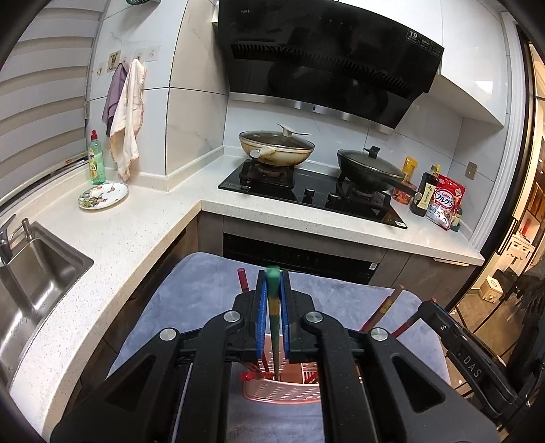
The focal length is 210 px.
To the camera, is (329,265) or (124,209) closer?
(124,209)

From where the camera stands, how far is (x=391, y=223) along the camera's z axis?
731 mm

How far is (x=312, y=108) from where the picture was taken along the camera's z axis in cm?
93.2

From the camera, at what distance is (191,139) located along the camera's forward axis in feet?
2.488

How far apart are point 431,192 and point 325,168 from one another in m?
0.601

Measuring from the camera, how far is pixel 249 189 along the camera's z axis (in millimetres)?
759

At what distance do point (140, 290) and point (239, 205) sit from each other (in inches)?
15.63

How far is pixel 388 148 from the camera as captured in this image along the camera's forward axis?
1.021 m

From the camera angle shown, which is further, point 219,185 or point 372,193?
point 372,193

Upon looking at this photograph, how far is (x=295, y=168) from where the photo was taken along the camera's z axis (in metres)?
1.113

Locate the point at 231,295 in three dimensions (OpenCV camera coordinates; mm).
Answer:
(-91, 161, 426)

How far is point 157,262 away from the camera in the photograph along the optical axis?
446 millimetres

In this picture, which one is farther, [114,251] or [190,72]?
[190,72]

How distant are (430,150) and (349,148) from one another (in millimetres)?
553

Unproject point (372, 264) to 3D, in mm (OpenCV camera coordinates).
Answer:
(375, 164, 719)

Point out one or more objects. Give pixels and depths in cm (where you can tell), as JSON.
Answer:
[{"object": "patterned plate", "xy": [103, 195], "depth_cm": 54.7}, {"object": "stove", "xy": [307, 194], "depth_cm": 76.8}, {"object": "green chopstick", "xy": [273, 307], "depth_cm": 12.1}, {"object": "sink", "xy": [37, 273]}, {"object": "pink perforated holder", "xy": [283, 388], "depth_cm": 18.9}]

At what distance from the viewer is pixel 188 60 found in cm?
51.7

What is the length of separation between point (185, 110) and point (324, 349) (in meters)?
0.798
